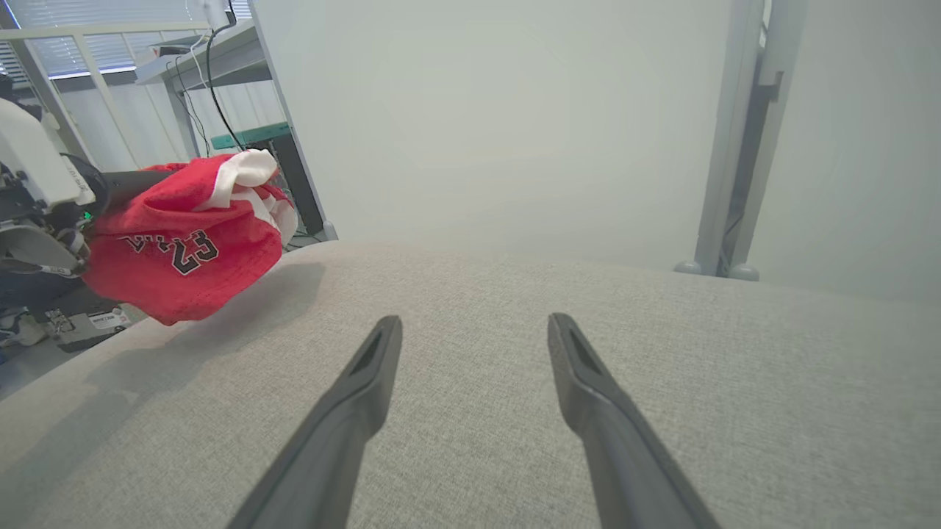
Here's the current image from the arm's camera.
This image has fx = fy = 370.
Please tell me whether the grey cushion @ (779, 379) or the garment @ (194, 239) is farther from the camera.
garment
Please tell me how long the garment @ (194, 239) is. (in inches) Just the number.
6.5
Based on this photo, what's the distance between the grey cushion @ (779, 379) and the garment @ (194, 239)? (in inches) Just the number.
16.4
